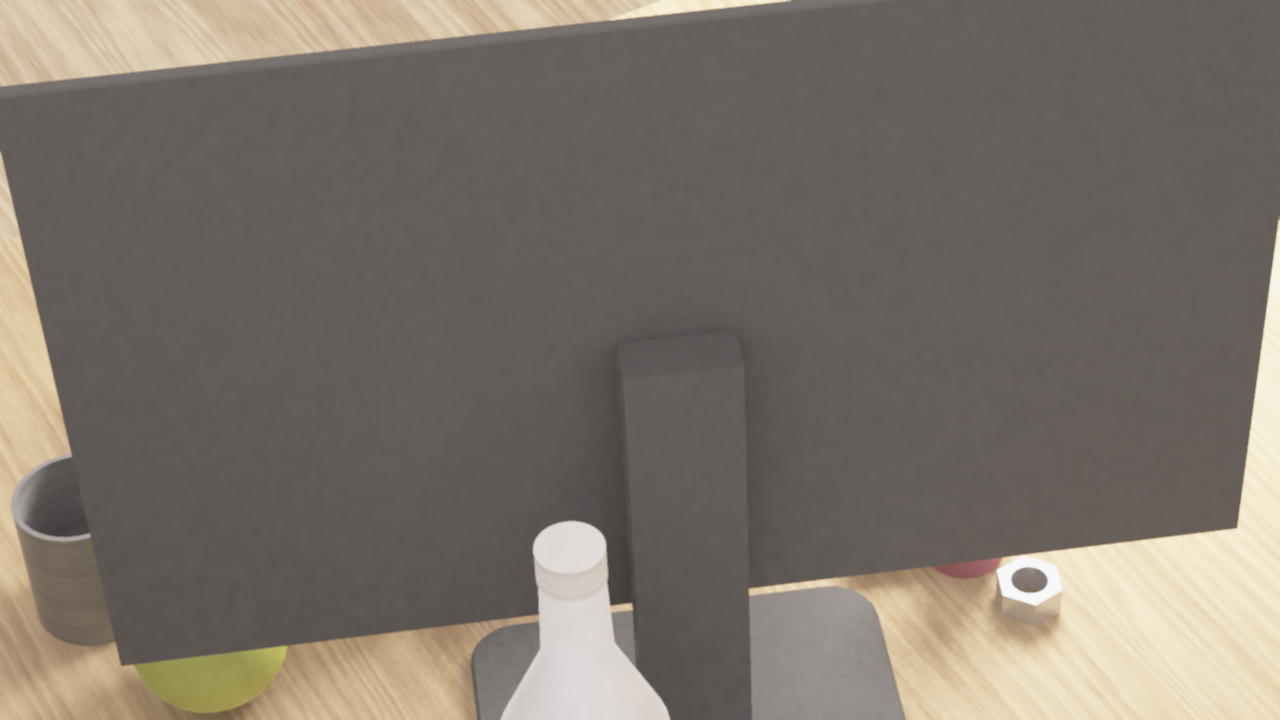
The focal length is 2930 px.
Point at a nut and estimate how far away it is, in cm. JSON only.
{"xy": [1030, 579], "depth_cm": 158.8}
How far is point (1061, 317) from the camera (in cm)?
136.1
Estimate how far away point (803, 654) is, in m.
1.551
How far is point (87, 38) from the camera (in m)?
3.146
